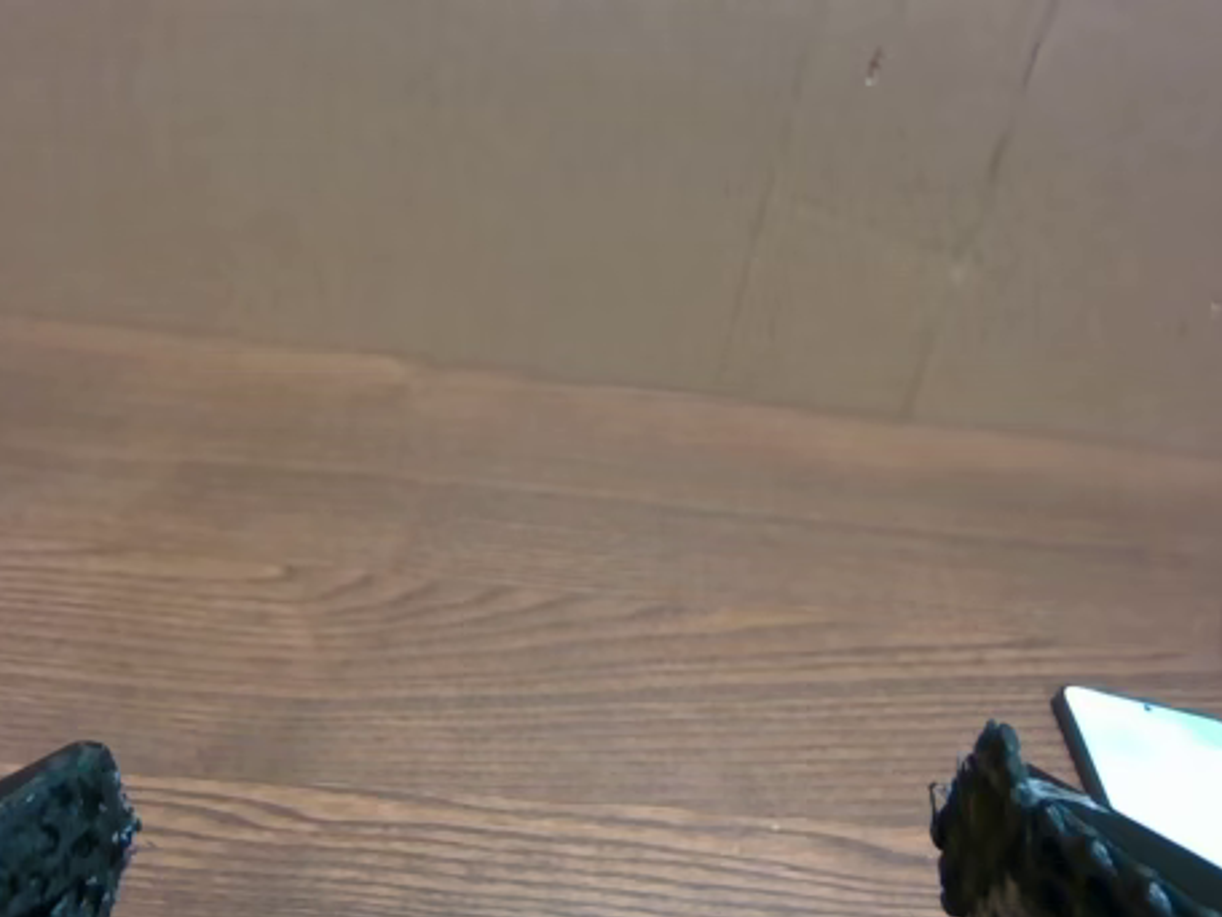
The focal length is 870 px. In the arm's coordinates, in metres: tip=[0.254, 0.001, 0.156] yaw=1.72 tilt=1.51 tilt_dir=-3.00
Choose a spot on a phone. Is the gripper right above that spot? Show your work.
Phone: at (1167, 762)
Spot straight below the gripper: below the picture
Offset right in the picture ≈ 0.277 m
Offset up in the picture ≈ 0.184 m
Picture right, in the arm's axes = (cos(yaw), sin(yaw)) = (cos(1.72), sin(1.72)) = (-0.149, 0.989)
Picture up, in the arm's axes = (-sin(yaw), cos(yaw)) = (-0.989, -0.149)
Move = offset right × picture right + offset up × picture up = 0.277 × (-0.149, 0.989) + 0.184 × (-0.989, -0.149) = (-0.223, 0.247) m
New position = tip + move = (0.254, 0.001) + (-0.223, 0.247) = (0.031, 0.248) m
Length of the move = √((-0.223)² + 0.247²) = 0.333 m
Lined up (within 0.02 m)? 0.333 ≥ 0.02, so no
